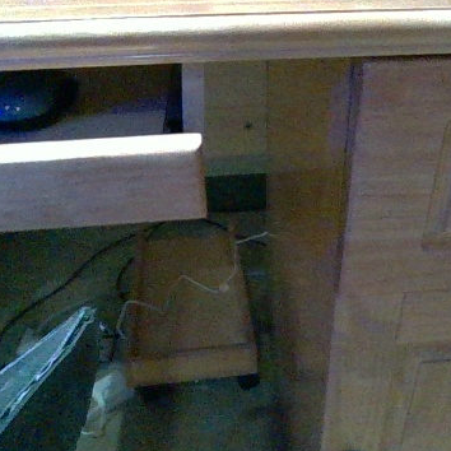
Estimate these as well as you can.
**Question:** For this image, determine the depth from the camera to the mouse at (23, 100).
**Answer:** 31.1 centimetres

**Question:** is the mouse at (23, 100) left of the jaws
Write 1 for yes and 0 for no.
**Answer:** 1

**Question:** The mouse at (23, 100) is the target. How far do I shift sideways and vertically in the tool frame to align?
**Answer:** 15.5 centimetres left / 2.5 centimetres down

